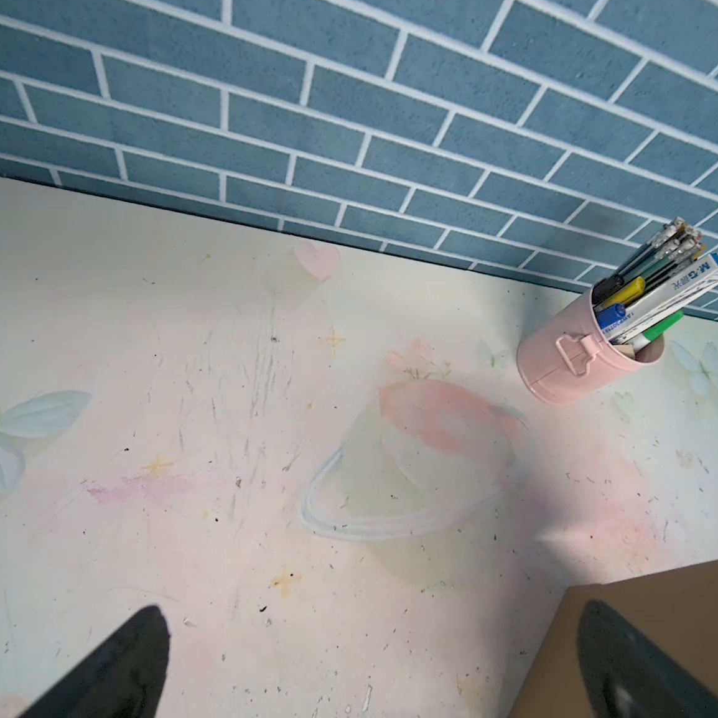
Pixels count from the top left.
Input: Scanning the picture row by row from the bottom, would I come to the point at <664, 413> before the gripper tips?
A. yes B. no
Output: B.
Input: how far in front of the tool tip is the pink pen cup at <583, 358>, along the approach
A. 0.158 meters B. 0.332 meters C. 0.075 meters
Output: B.
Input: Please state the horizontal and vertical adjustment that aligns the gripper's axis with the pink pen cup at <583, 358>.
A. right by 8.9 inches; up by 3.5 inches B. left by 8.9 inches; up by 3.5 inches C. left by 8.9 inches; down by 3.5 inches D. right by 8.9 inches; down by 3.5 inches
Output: D.
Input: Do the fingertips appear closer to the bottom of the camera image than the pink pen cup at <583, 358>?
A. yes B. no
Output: A.
